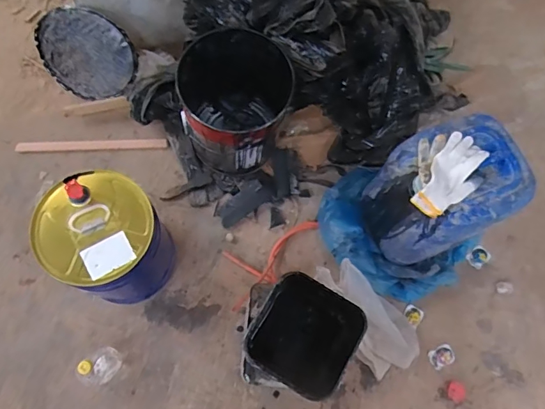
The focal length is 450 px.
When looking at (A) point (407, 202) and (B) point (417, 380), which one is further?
(B) point (417, 380)

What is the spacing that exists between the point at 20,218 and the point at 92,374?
0.493m

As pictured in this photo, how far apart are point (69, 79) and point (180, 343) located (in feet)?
2.899

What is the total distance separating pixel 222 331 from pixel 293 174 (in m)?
0.505

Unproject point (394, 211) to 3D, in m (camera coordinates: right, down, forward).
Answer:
(0.313, 0.019, 1.144)

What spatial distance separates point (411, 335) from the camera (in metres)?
1.249

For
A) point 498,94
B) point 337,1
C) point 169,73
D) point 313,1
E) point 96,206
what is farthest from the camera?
point 498,94

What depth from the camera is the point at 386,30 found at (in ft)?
4.128

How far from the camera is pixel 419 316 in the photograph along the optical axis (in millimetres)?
1290

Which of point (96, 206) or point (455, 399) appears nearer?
point (96, 206)

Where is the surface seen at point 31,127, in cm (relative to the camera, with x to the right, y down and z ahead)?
(-74.2, -23.7, 137.5)

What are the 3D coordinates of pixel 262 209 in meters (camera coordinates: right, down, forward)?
(-0.031, 0.015, 1.357)

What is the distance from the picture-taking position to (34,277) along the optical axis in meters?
1.235

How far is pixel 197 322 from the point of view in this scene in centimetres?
124.9

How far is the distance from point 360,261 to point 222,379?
501 mm

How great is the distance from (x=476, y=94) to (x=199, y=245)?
1.076m

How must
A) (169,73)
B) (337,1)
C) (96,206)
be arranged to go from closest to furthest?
(96,206) → (337,1) → (169,73)

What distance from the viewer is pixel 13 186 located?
50.77 inches

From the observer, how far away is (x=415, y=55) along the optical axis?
4.250 ft

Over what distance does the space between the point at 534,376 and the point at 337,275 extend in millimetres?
614

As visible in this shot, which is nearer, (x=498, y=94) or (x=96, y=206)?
(x=96, y=206)

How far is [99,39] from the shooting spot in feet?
4.302

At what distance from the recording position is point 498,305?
130.9 centimetres
